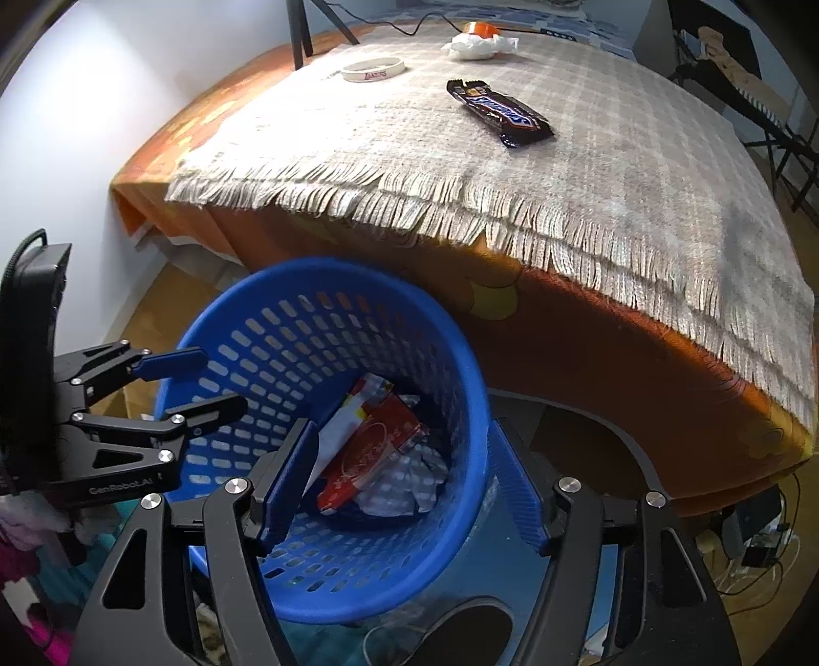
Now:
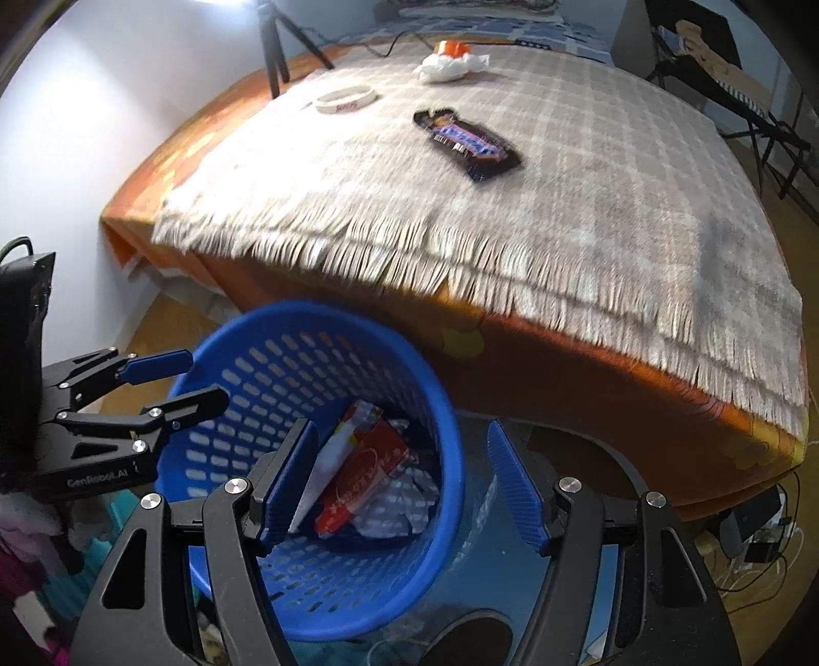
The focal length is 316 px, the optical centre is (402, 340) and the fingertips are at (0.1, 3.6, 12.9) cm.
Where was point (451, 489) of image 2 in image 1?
[476, 459]
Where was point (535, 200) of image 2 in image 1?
[567, 169]
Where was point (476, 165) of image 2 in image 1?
[509, 133]
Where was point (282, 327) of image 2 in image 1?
[298, 287]
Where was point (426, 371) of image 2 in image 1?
[453, 331]
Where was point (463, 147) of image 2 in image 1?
[498, 115]
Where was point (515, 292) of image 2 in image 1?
[552, 250]
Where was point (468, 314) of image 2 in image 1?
[506, 267]
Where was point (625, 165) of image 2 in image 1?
[651, 149]
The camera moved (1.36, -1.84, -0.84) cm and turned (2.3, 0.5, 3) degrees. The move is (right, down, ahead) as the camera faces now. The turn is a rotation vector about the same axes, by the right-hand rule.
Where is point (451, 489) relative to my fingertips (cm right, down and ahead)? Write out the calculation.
Match in image 1: (476, 459)
Lens distortion: small
Without the rotation = (476, 459) rotated by (-2.3, -0.5, -3) degrees = (481, 469)
Disparity in x = 481 - 451 = 30 px
Pixels from centre = 481 - 402 = 79 px
Depth = (focal length · move right - pixels from centre · move ahead) / disparity = (316 · 1.36 - 79 · (-0.84)) / 30 = (429.76 - (-66.36)) / 30 = 496.12 / 30 = 16.5 cm
Right of the camera ≈ 2.8 cm
Down from the camera ≈ 8.5 cm
Offset = (right, down, depth) - fingertips = (2.8, 8.5, 16.5) - (0.1, 3.6, 12.9) = (2.7, 4.9, 3.6) cm
Is that point where the fingertips would close? no
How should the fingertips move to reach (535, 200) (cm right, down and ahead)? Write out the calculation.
Match in image 1: (567, 169)
Lens distortion: too large to triangulate
Estimated depth ≈ 16.8 cm
Right of the camera ≈ 8.1 cm
Down from the camera ≈ -8.6 cm
Offset = (right, down, depth) - fingertips = (8.1, -8.6, 16.8) - (0.1, 3.6, 12.9) = (8.0, -12.2, 3.9) cm
Is that point where the fingertips would close? no
